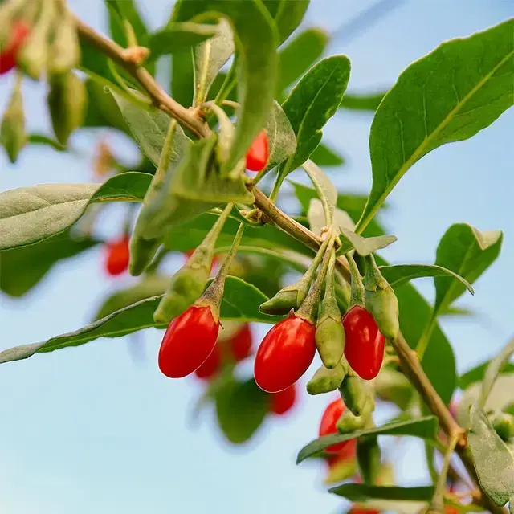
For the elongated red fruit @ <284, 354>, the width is 0.9 cm.
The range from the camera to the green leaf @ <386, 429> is 23.7 cm.
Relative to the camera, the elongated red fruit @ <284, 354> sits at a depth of 19.8 cm.
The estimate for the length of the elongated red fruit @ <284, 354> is 1.4 cm.
